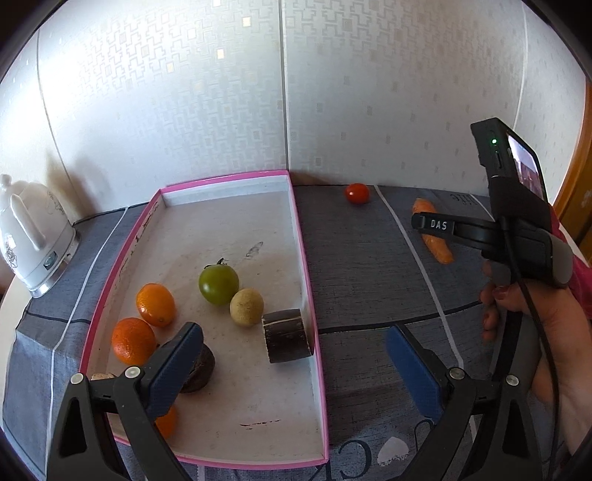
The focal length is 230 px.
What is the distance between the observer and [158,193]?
0.876ft

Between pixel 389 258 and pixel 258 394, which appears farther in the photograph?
pixel 389 258

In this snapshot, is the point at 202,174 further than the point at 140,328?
Yes

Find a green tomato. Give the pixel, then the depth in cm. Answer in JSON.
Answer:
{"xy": [218, 285], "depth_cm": 16.5}

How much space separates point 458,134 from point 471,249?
0.575 feet

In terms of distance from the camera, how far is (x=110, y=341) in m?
0.149

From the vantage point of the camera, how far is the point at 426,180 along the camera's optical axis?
29.6 centimetres

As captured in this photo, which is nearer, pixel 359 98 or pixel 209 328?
pixel 209 328

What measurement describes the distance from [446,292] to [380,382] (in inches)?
4.38

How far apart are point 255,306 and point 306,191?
7.30 inches

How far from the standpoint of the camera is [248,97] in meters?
0.211

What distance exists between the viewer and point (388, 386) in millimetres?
131

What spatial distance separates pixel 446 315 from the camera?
0.166 meters

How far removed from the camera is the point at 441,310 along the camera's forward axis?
169mm

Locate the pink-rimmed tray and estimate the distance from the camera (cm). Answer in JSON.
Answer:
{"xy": [304, 282], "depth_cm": 17.0}

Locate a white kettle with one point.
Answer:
[33,237]

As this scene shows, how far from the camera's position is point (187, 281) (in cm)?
19.9

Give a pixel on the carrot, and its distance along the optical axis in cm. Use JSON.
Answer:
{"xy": [439, 244], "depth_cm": 19.8}

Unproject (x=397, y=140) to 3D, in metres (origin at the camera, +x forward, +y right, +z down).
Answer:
(0.251, 0.138, -0.158)

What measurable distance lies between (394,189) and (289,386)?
0.290m

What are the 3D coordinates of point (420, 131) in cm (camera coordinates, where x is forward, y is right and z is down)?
(23.9, 17.0, -17.1)
